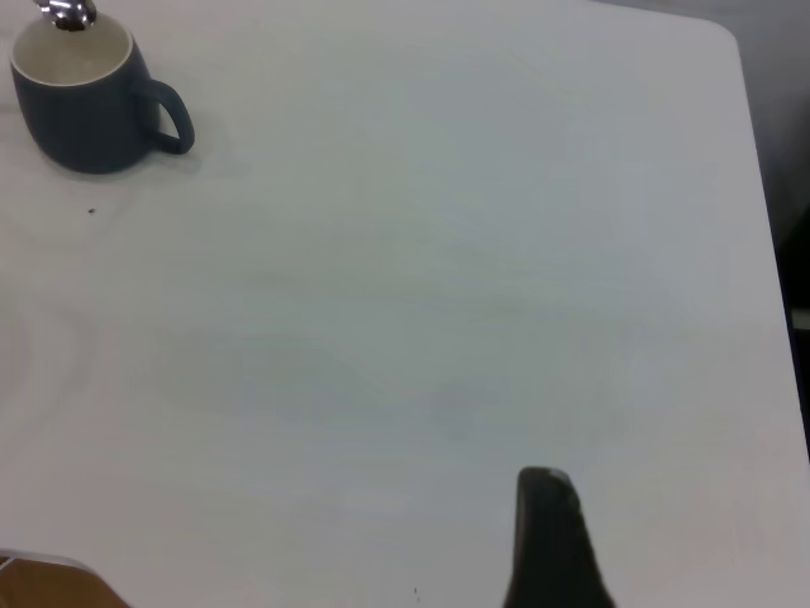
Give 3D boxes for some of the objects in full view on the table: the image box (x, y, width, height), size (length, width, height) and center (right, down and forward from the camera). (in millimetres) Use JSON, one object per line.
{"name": "dark blue mug", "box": [10, 15, 185, 159], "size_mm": [108, 74, 90], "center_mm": [-216, -150, 564]}

